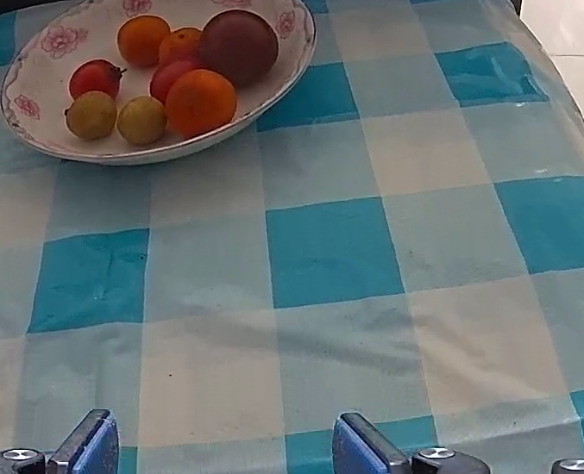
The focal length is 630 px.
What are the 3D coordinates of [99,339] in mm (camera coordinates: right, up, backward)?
(-82, -44, -263)

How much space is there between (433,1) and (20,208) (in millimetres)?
290

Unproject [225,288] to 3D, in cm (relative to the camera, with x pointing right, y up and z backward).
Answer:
(-2.9, -2.2, -27.7)

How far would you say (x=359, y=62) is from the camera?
37.3cm

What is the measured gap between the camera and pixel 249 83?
13.57 inches

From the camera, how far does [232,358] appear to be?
9.96 inches

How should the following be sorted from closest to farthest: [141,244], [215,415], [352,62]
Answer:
[215,415], [141,244], [352,62]

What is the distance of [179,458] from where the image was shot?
0.743 feet

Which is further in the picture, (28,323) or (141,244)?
(141,244)

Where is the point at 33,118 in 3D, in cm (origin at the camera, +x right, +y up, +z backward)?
(-14.5, 6.9, -33.7)

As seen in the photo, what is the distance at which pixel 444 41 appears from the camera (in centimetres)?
37.8

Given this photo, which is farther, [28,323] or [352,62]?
[352,62]

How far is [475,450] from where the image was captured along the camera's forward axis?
0.22m

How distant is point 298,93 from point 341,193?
0.267 ft

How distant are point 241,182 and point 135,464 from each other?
0.15 meters

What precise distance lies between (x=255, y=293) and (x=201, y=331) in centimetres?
2.9

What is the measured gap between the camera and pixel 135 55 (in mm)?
368

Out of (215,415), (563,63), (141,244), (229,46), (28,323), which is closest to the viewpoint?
(215,415)

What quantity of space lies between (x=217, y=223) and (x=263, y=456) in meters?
0.12

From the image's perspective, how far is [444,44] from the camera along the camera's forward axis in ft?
1.24

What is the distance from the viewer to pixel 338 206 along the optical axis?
30.2 centimetres

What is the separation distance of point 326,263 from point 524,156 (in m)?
0.12

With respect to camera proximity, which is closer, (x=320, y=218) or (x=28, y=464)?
(x=28, y=464)
